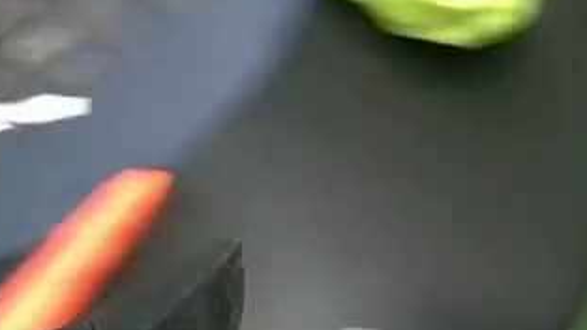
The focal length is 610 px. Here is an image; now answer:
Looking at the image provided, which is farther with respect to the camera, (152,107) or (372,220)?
(152,107)

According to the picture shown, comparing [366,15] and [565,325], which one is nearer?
[565,325]

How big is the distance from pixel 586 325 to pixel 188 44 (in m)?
0.210

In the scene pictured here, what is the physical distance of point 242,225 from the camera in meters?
0.259

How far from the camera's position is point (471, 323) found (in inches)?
8.65

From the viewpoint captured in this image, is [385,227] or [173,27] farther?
[173,27]

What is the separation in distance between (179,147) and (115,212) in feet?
0.125

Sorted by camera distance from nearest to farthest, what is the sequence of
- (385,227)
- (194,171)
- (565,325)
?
(565,325) → (385,227) → (194,171)

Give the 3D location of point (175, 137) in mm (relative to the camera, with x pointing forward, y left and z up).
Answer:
(279, 51, 12)

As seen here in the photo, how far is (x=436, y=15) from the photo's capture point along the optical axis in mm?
221

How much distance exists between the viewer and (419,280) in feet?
0.757

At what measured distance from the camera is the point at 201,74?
11.26 inches

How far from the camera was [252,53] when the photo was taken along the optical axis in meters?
0.283

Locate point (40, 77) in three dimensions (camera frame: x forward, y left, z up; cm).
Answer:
(30.8, 11.8, 4.1)

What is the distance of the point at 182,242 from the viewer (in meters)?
0.263

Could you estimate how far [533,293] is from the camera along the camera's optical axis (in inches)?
8.53

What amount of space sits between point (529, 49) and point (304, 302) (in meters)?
0.142

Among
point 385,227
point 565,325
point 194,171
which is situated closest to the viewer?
point 565,325

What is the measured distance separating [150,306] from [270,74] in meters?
0.207

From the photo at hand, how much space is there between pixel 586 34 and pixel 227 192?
0.167 metres

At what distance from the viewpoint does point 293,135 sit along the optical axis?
26.6 cm

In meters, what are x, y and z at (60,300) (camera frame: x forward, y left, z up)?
(0.255, 0.090, -0.054)
